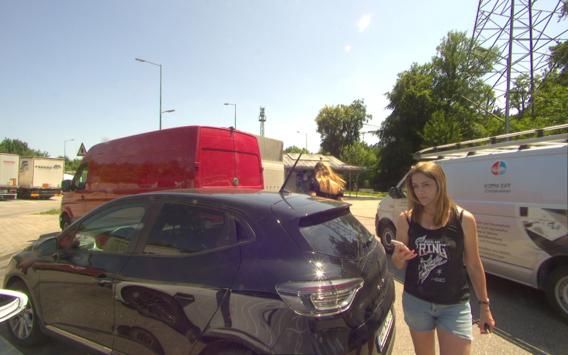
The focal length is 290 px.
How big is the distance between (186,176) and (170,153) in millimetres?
685

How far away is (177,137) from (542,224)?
5.39m

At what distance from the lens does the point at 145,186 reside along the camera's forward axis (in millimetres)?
5693

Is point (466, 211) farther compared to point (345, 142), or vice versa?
point (345, 142)

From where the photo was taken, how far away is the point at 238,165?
222 inches

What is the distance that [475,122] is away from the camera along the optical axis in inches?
2078

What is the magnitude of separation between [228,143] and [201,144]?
62cm

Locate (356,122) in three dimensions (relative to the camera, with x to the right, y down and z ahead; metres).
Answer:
(15.77, -12.58, 63.43)

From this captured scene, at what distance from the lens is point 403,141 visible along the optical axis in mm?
48733

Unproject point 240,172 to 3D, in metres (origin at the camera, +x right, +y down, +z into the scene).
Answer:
(-0.86, -0.19, 5.66)

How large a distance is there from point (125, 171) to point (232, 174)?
2.55 metres

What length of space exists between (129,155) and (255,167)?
269 cm

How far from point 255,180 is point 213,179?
3.70ft

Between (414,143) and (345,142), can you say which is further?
(345,142)

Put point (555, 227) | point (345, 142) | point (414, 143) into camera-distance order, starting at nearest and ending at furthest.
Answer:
point (555, 227) → point (414, 143) → point (345, 142)

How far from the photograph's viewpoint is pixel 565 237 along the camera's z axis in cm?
311

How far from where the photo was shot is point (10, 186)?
2505 cm

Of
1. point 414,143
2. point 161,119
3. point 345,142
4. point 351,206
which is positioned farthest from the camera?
point 345,142

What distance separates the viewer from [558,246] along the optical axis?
3.16 meters

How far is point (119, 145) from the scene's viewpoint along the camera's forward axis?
6.57 m

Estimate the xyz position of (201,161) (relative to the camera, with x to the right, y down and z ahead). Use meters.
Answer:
(-1.42, -0.35, 4.98)

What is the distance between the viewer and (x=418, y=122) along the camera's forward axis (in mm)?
50927

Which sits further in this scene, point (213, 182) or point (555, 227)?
point (213, 182)
